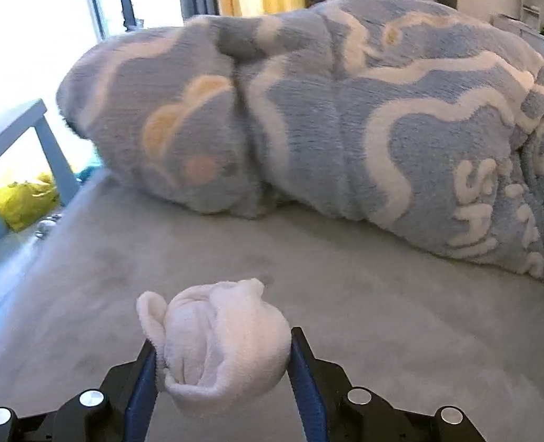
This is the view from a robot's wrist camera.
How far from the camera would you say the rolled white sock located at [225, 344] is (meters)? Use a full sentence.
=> Along the camera's viewing axis, the rolled white sock located at [225, 344] is 0.086 m out.
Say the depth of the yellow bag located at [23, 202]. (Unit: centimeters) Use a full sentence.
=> Looking through the camera, the yellow bag located at [23, 202] is about 91.2 cm away.
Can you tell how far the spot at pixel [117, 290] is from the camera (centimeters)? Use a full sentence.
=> From the viewpoint of this photo, the spot at pixel [117, 290] is 19.9 cm away.
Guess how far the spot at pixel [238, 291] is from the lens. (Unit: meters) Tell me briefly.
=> The spot at pixel [238, 291] sits 0.106 m from the camera.
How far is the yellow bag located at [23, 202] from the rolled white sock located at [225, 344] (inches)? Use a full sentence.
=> The distance from the yellow bag located at [23, 202] to the rolled white sock located at [225, 344] is 47.5 in.
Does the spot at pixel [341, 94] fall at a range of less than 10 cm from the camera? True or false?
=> false
